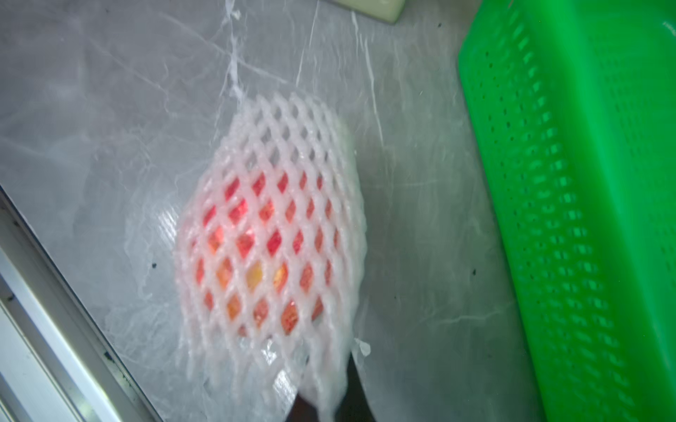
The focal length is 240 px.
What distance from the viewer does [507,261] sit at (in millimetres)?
166

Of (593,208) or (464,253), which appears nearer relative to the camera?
(593,208)

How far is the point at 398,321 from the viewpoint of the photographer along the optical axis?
0.17 metres

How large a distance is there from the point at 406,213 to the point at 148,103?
0.20 m

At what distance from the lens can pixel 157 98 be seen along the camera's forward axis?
17.4cm

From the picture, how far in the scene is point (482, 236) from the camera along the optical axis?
177 millimetres

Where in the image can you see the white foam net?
(292, 120)

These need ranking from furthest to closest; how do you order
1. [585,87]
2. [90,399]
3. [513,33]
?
1. [90,399]
2. [513,33]
3. [585,87]

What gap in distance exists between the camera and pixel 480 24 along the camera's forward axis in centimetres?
14.6

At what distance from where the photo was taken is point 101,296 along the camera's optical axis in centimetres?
15.6

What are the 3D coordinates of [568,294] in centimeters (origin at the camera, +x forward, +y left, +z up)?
(11.8, -11.8, -4.1)

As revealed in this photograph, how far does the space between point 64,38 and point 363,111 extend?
0.748 ft

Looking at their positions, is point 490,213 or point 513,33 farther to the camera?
point 490,213

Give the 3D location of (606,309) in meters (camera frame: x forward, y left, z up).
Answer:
(0.100, -0.116, -0.041)

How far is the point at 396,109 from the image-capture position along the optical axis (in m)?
0.18

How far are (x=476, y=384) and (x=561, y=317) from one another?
0.08 meters

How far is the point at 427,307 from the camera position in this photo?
0.554ft

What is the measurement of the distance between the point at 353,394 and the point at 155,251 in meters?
0.16
